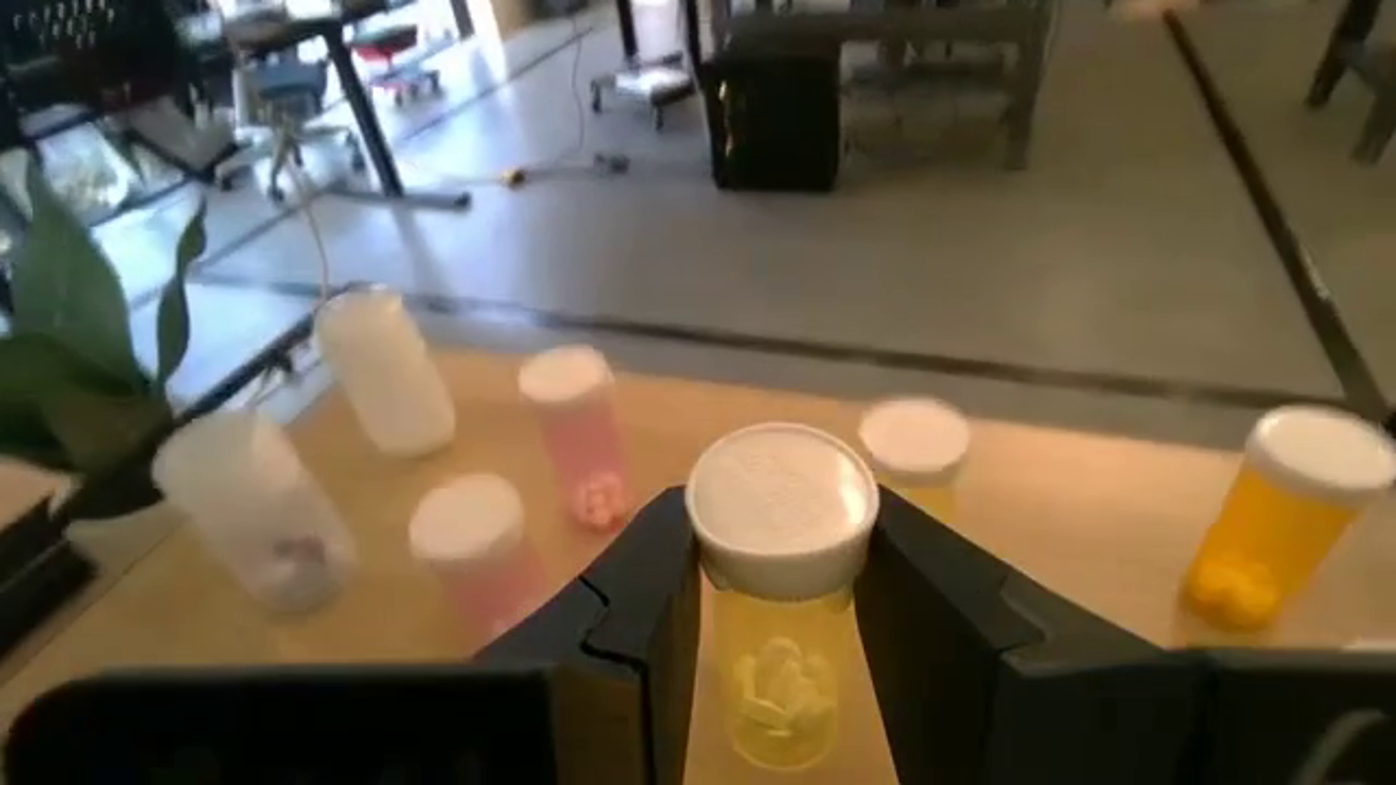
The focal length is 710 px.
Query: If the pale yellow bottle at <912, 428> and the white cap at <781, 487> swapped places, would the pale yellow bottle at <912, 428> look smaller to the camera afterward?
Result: No.
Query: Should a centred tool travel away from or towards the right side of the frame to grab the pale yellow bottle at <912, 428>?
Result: Towards.
